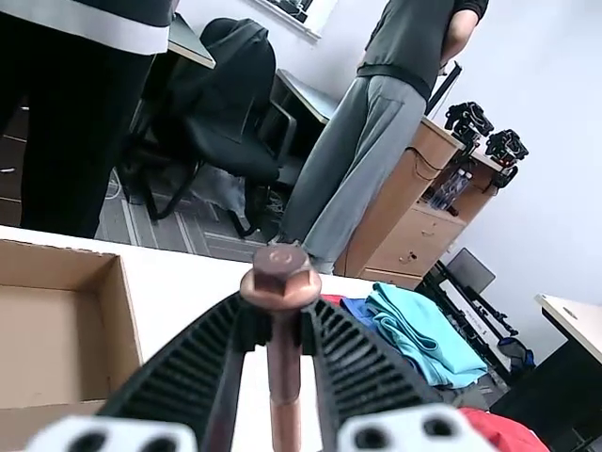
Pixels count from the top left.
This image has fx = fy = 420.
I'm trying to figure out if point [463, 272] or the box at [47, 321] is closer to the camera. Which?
the box at [47, 321]
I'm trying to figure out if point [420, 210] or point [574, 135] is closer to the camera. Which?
point [420, 210]
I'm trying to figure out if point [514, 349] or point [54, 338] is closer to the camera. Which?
point [54, 338]
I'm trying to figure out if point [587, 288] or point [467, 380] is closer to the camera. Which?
point [467, 380]
